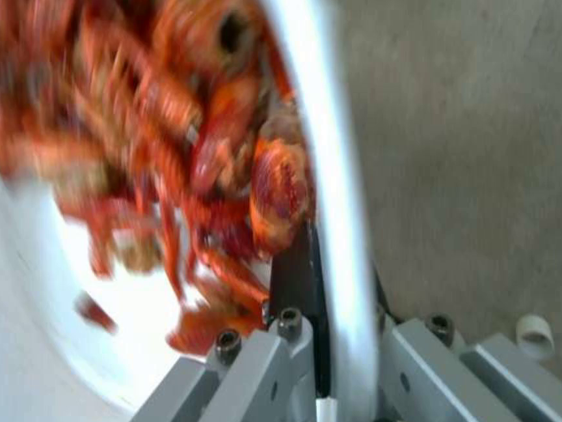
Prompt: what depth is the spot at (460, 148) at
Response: 83.4 centimetres

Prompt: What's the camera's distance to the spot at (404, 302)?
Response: 109.6 centimetres

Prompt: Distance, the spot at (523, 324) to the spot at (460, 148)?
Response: 45.1 centimetres

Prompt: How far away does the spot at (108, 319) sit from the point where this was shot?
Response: 19.8 centimetres

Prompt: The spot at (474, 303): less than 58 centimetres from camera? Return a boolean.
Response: False

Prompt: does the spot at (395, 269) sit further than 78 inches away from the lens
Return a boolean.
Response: False

